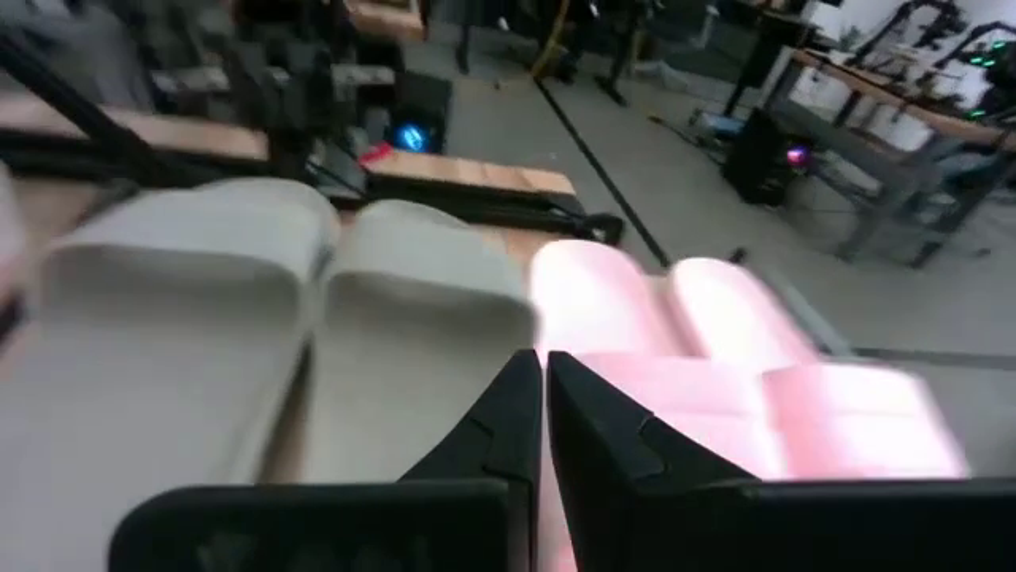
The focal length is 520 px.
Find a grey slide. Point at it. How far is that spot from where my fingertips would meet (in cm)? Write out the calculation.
Where the fingertips would meet: pixel (554, 372), depth ≈ 10.9 cm
Grey slide: pixel (146, 383), depth ≈ 18.2 cm
Ahead = object depth - fingertip depth = 18.2 - 10.9 = 7.3 cm
Right of the fingertips ≈ -13.8 cm
Down from the fingertips ≈ 1.7 cm
Distance = √(ahead² + right² + down²) = √(7.3² + (-13.8)² + 1.7²) = 15.7 cm
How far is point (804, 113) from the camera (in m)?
3.20
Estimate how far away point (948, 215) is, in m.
2.85
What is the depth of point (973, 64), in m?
2.77
